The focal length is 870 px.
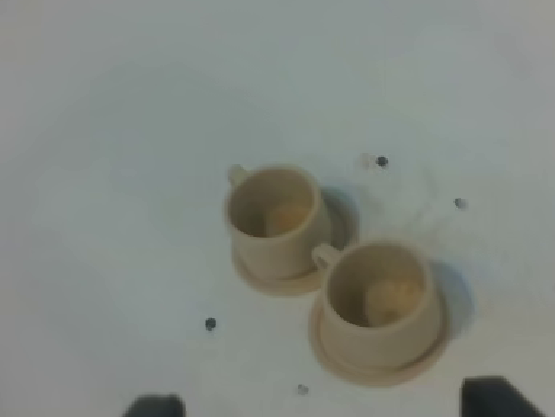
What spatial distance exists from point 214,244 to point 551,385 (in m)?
0.203

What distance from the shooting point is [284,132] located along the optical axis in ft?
1.819

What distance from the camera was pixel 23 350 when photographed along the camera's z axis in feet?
1.635

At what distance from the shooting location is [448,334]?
43.7cm

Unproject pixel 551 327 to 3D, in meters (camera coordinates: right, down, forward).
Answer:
(0.132, 0.058, 0.425)

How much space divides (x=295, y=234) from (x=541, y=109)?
177 mm

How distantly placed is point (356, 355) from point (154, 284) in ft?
0.462

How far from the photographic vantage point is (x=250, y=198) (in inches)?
18.29

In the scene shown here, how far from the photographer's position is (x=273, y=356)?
45.5cm

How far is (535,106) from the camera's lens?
513mm

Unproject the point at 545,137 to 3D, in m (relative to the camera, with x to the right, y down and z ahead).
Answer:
(0.152, -0.040, 0.498)

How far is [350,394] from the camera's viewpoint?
1.415 feet

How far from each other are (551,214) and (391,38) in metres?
0.180

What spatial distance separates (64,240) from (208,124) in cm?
11.9

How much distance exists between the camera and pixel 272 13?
63.5 cm

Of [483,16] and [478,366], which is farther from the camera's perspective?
[483,16]

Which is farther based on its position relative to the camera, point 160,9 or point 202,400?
point 160,9

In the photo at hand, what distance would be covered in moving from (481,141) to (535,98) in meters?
0.044

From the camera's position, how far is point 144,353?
1.566 ft

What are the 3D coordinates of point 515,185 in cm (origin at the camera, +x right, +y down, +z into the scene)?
(13.1, -1.3, 48.3)
